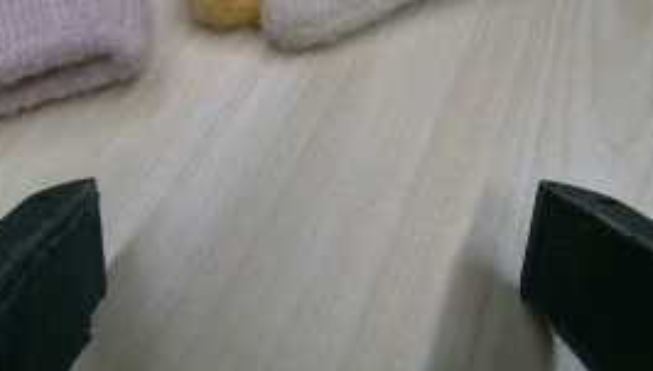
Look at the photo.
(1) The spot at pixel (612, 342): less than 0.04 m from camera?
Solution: No.
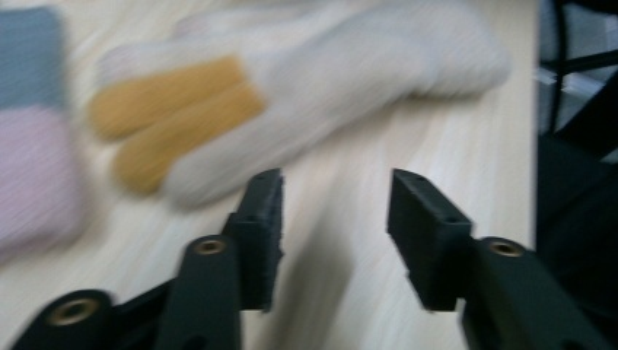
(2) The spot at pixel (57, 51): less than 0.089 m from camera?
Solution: No.
